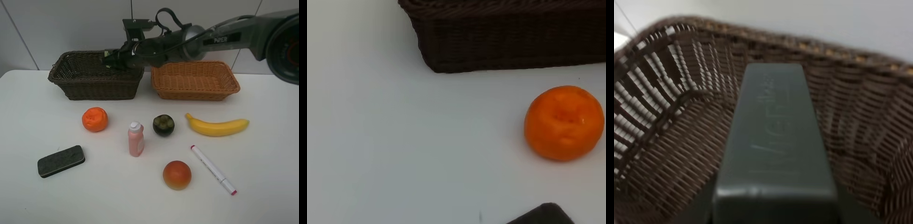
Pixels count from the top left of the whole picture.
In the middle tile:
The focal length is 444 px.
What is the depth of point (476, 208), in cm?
42.1
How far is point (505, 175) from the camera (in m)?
0.44
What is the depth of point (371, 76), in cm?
52.0
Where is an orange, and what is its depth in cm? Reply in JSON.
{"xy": [564, 122], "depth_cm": 42.0}
